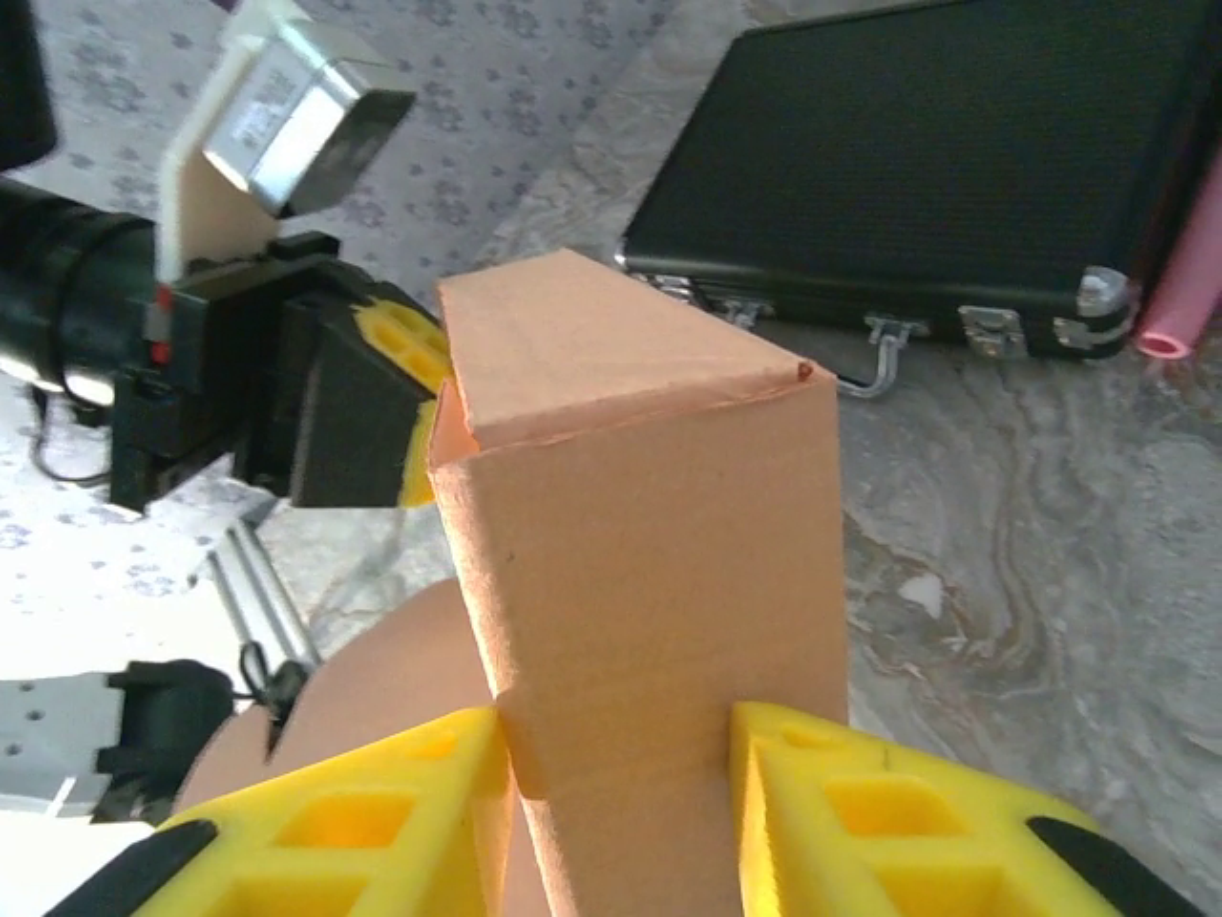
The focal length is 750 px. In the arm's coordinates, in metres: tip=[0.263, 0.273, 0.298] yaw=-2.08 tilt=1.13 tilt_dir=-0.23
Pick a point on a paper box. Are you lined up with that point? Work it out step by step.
Paper box: at (634, 469)
Going straight down, the gripper lands at: (622, 741)
Offset right in the picture ≈ 0.018 m
Offset up in the picture ≈ 0.021 m
Picture right, in the arm's axes = (cos(yaw), sin(yaw)) = (cos(-2.08), sin(-2.08)) = (-0.487, -0.873)
Picture up, in the arm's axes = (-sin(yaw), cos(yaw)) = (0.873, -0.487)
Move = offset right × picture right + offset up × picture up = 0.018 × (-0.487, -0.873) + 0.021 × (0.873, -0.487) = (0.010, -0.026) m
Target = tip + move = (0.263, 0.273) + (0.010, -0.026) = (0.273, 0.247) m
Distance to move = √(0.010² + (-0.026)²) = 0.028 m
Lined up (within 0.02 m)? 0.028 ≥ 0.02, so no
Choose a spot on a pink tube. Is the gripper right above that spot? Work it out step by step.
Pink tube: at (1190, 291)
Going straight down, the gripper lands at: (622, 741)
Offset right in the picture ≈ 0.154 m
Offset up in the picture ≈ 0.223 m
Picture right, in the arm's axes = (cos(yaw), sin(yaw)) = (cos(-2.08), sin(-2.08)) = (-0.487, -0.873)
Picture up, in the arm's axes = (-sin(yaw), cos(yaw)) = (0.873, -0.487)
Move = offset right × picture right + offset up × picture up = 0.154 × (-0.487, -0.873) + 0.223 × (0.873, -0.487) = (0.120, -0.243) m
Target = tip + move = (0.263, 0.273) + (0.120, -0.243) = (0.383, 0.030) m
Distance to move = √(0.120² + (-0.243)²) = 0.271 m
Lined up (within 0.02 m)? 0.271 ≥ 0.02, so no
